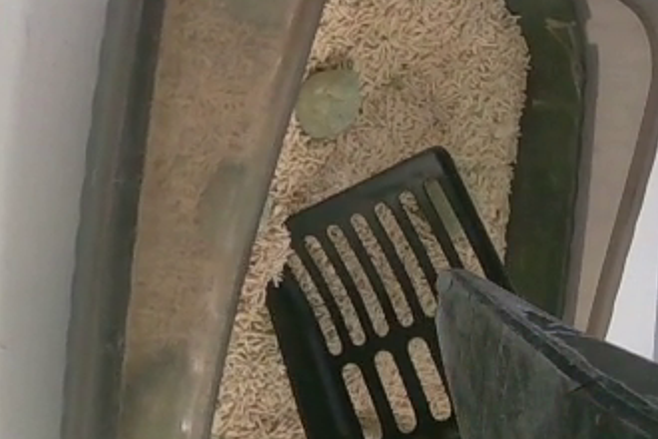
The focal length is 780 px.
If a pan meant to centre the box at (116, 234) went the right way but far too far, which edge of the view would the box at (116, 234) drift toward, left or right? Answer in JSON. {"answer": "right"}
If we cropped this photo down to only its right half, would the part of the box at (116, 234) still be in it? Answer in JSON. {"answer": "no"}
